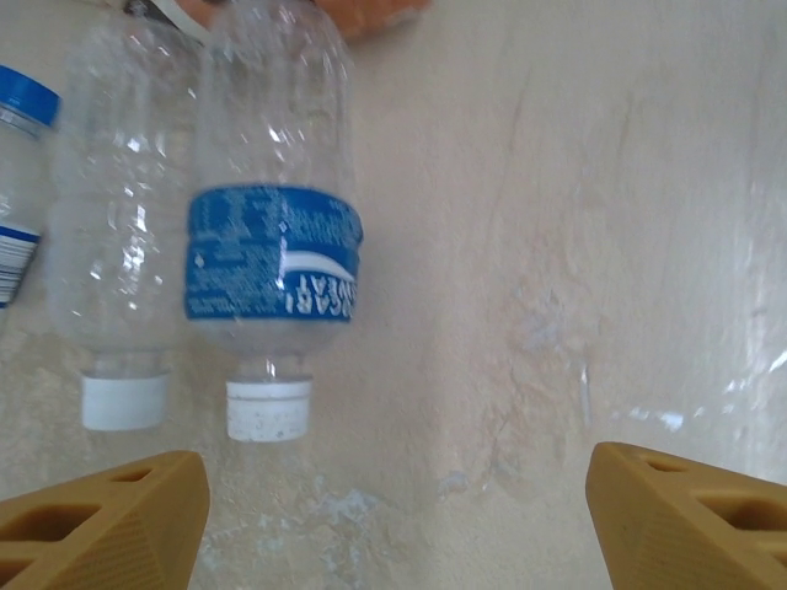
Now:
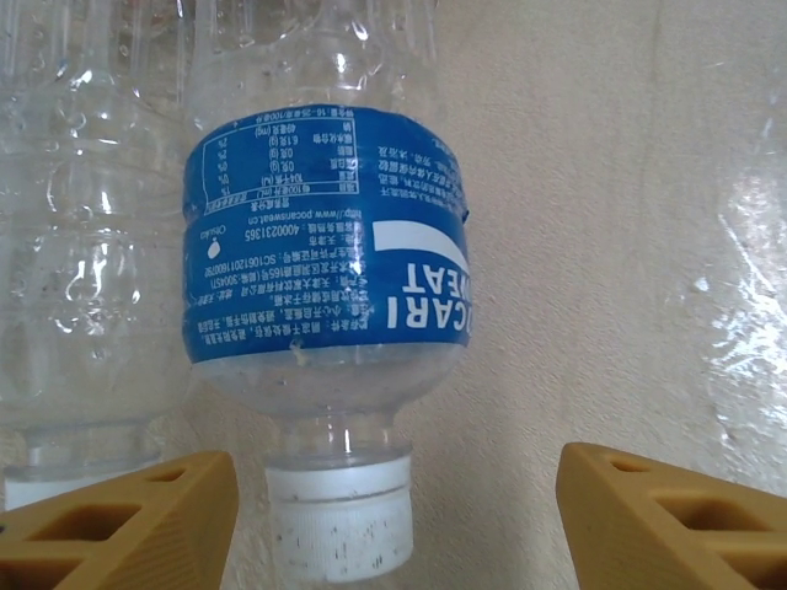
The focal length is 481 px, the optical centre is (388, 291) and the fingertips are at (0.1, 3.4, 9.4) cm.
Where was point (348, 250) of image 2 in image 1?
[268, 269]
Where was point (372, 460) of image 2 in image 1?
[283, 381]
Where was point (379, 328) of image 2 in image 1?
[282, 312]
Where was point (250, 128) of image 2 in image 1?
[222, 196]
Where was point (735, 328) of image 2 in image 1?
[534, 323]
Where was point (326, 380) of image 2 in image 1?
[254, 336]
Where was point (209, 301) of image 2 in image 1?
[195, 288]
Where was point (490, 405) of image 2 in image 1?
[376, 357]
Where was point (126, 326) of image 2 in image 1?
[152, 296]
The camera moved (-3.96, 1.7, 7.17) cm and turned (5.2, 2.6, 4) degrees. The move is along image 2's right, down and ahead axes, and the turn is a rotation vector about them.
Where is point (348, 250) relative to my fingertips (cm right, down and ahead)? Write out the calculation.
Match in image 1: (268, 269)
Lens distortion: small
Without the rotation = (268, 269) rotated by (-5.2, -2.6, -4) degrees = (245, 322)
Disparity in x = 245 - 348 = -103 px
Pixels from centre = 245 - 388 = -143 px
Depth = (focal length * move right - pixels from centre * move ahead) / disparity = (481 * (-3.96) - (-143) * 7.17) / (-103) = (-1904.76 - (-1025.31)) / (-103) = -879.45 / (-103) = 8.5 cm
Right of the camera = (x - centre x) * depth / focal length = (348 - 388) * 8.5 / 481 = -0.7 cm
Down from the camera = (y - centre y) * depth / focal length = (250 - 291) * 8.5 / 481 = -0.7 cm
Offset = (right, down, depth) - fingertips = (-0.7, -0.7, 8.5) - (0.1, 3.4, 9.4) = (-0.8, -4.1, -0.9) cm
Would the fingertips close on that exact spot? no
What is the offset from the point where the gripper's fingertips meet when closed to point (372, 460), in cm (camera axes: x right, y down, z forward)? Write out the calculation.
Match in image 1: (283, 381)
Lens distortion: small
Without the rotation = (283, 381) rotated by (-5.2, -2.6, -4) degrees = (266, 437)
Disparity in x = 266 - 372 = -106 px
Pixels from centre = 266 - 388 = -122 px
Depth = (focal length * move right - pixels from centre * move ahead) / disparity = (481 * (-3.96) - (-122) * 7.17) / (-106) = (-1904.76 - (-874.74)) / (-106) = -1030.02 / (-106) = 9.7 cm
Right of the camera = (x - centre x) * depth / focal length = (372 - 388) * 9.7 / 481 = -0.3 cm
Down from the camera = (y - centre y) * depth / focal length = (460 - 291) * 9.7 / 481 = 3.4 cm
Offset = (right, down, depth) - fingertips = (-0.3, 3.4, 9.7) - (0.1, 3.4, 9.4) = (-0.4, 0.0, 0.3) cm
Would the fingertips close on that exact spot? yes
